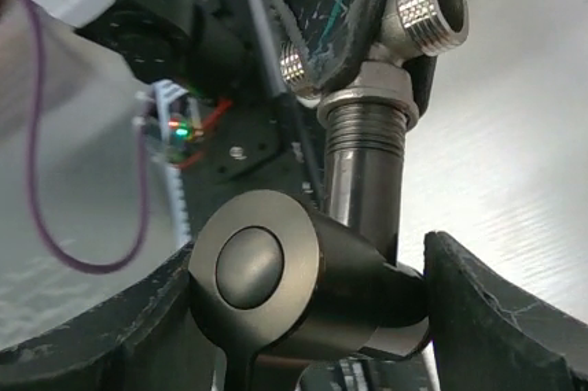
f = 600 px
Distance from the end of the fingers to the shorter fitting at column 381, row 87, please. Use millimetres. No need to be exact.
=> 41 mm
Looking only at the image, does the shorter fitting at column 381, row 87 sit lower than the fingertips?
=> no
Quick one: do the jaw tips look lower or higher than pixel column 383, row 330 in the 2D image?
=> higher
